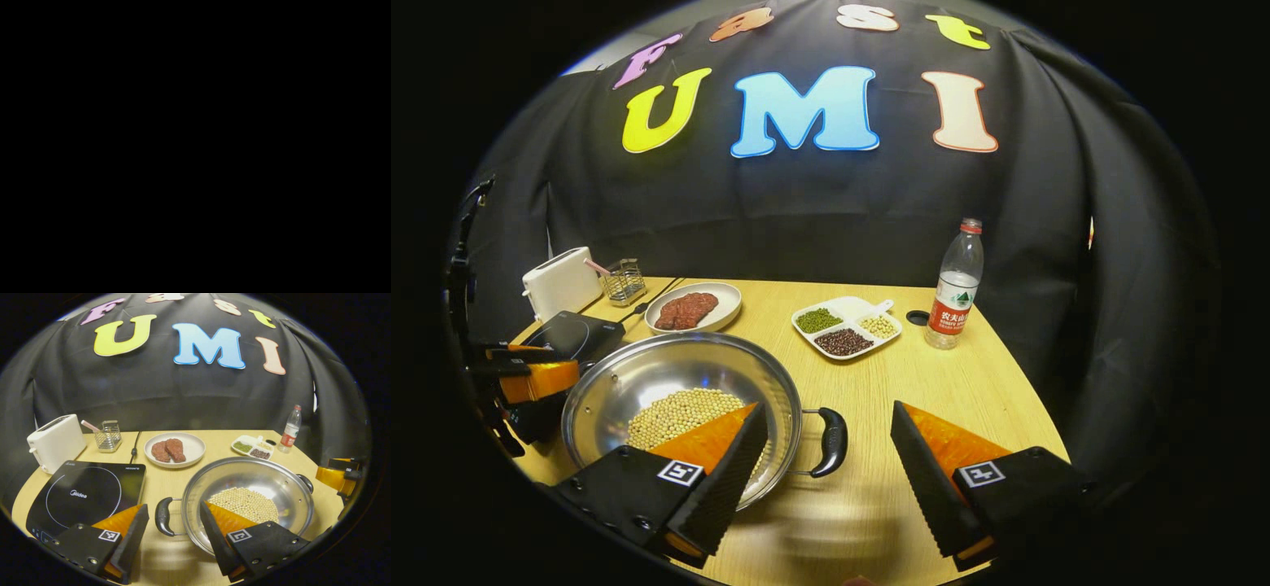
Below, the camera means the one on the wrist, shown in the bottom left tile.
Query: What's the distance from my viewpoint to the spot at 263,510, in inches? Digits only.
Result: 8.8
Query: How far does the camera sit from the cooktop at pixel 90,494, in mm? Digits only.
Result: 184
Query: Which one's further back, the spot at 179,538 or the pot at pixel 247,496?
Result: pot at pixel 247,496
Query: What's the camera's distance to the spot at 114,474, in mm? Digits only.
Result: 256
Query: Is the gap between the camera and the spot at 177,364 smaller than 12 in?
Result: no
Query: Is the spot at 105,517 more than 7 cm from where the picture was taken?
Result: yes
